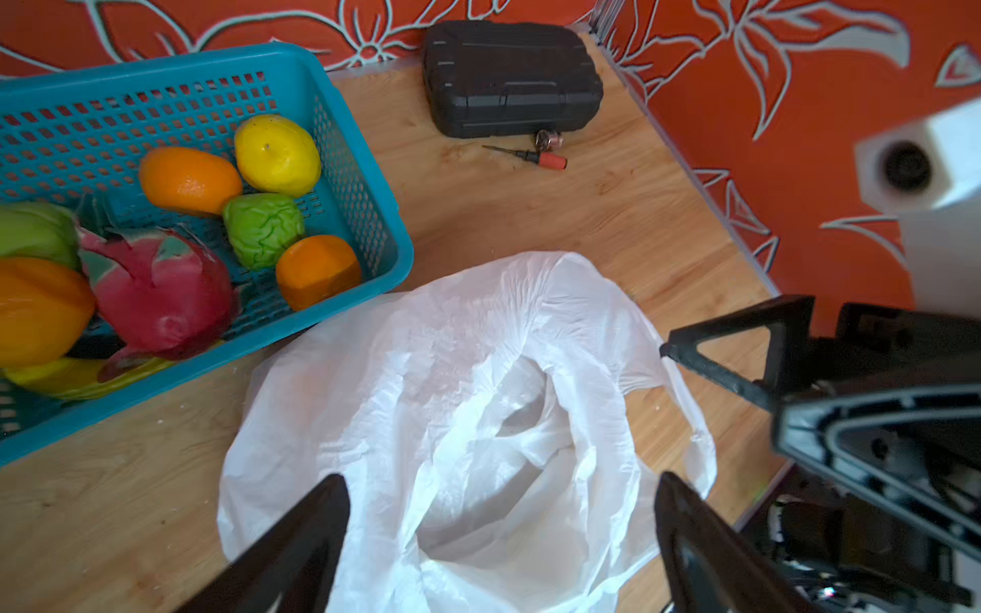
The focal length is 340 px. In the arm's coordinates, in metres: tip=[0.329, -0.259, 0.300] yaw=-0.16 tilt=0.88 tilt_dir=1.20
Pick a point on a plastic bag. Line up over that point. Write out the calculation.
Plastic bag: at (479, 370)
Going straight down, the gripper lands at: (443, 468)
Error right in the image: about 0.018 m
Error up in the image: about 0.053 m
Image right, in the arm's axes = (cos(yaw), sin(yaw)) = (cos(-0.16), sin(-0.16)) = (0.987, -0.159)
Image up, in the arm's axes = (-sin(yaw), cos(yaw)) = (0.159, 0.987)
Move = error right * image right + error up * image up = 0.018 * (0.987, -0.159) + 0.053 * (0.159, 0.987) = (0.026, 0.049) m
Target = tip + move = (0.329, -0.259) + (0.026, 0.049) = (0.355, -0.210) m
Length of the move = sqrt(0.026^2 + 0.049^2) = 0.055 m
Lined up already (within 0.02 m)? 0.055 >= 0.02, so no
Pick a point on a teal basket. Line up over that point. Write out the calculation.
Teal basket: at (159, 64)
Going straight down, the gripper lands at: (443, 468)
Error right in the image: about -0.258 m
Error up in the image: about 0.303 m
Image right, in the arm's axes = (cos(yaw), sin(yaw)) = (cos(-0.16), sin(-0.16)) = (0.987, -0.159)
Image up, in the arm's axes = (-sin(yaw), cos(yaw)) = (0.159, 0.987)
Move = error right * image right + error up * image up = -0.258 * (0.987, -0.159) + 0.303 * (0.159, 0.987) = (-0.206, 0.340) m
Target = tip + move = (0.329, -0.259) + (-0.206, 0.340) = (0.123, 0.081) m
Length of the move = sqrt((-0.206)^2 + 0.340^2) = 0.398 m
Lined up already (within 0.02 m)? 0.398 >= 0.02, so no
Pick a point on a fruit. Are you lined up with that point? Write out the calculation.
Fruit: at (275, 154)
Going straight down, the gripper lands at: (443, 468)
Error right in the image: about -0.170 m
Error up in the image: about 0.263 m
Image right, in the arm's axes = (cos(yaw), sin(yaw)) = (cos(-0.16), sin(-0.16)) = (0.987, -0.159)
Image up, in the arm's axes = (-sin(yaw), cos(yaw)) = (0.159, 0.987)
Move = error right * image right + error up * image up = -0.170 * (0.987, -0.159) + 0.263 * (0.159, 0.987) = (-0.126, 0.287) m
Target = tip + move = (0.329, -0.259) + (-0.126, 0.287) = (0.203, 0.028) m
Length of the move = sqrt((-0.126)^2 + 0.287^2) = 0.313 m
Lined up (within 0.02 m)? 0.313 >= 0.02, so no
